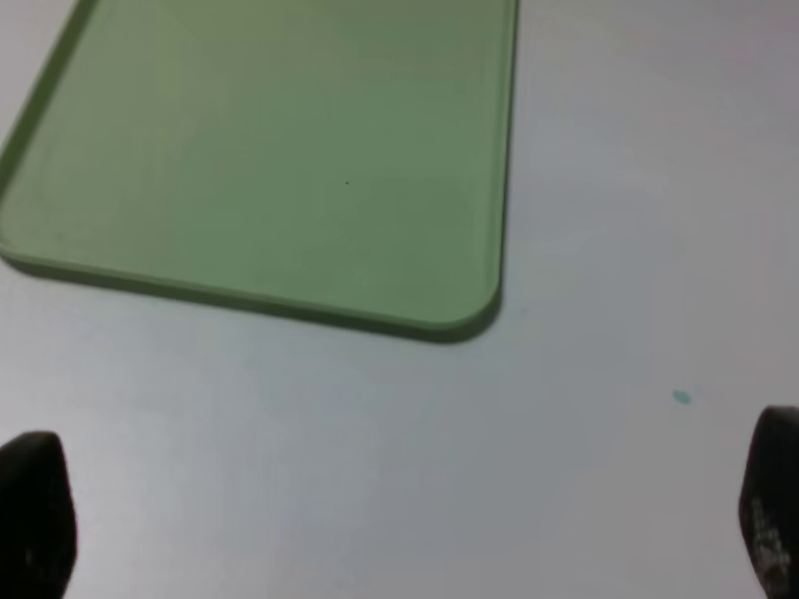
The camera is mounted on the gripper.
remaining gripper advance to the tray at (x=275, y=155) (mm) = 344
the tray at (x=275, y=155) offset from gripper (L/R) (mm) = left: 57
